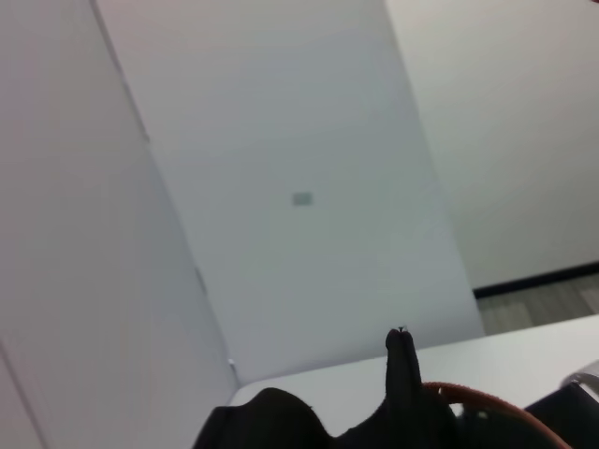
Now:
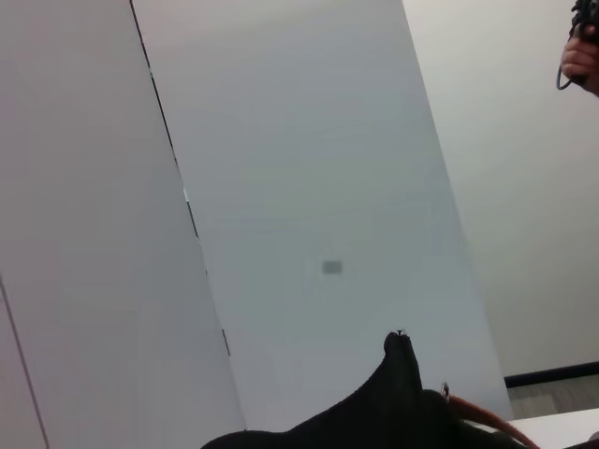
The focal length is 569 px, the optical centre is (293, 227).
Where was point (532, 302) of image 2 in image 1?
[505, 215]
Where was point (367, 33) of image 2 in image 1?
out of view
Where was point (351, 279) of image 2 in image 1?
[322, 210]
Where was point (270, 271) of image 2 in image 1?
[240, 207]
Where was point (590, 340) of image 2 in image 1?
[561, 249]
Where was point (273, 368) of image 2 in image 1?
[249, 302]
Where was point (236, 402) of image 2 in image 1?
[214, 338]
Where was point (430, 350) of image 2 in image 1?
[403, 276]
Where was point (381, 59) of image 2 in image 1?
out of view
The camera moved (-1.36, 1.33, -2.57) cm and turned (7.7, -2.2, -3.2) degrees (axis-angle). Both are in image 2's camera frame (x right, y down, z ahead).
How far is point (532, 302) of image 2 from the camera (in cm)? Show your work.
Match in image 1: (505, 215)
Lens distortion: small
Corrected for the turn = (505, 215) rotated by (-7.7, 2.2, 3.2) degrees = (530, 305)
Parallax in y = 305 - 302 = 3 px, too small to triangulate
Estimated depth ≈ 243.3 cm
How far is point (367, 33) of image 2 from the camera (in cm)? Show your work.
Match in image 1: out of view, so can't triangulate
Estimated depth ≈ 84.2 cm
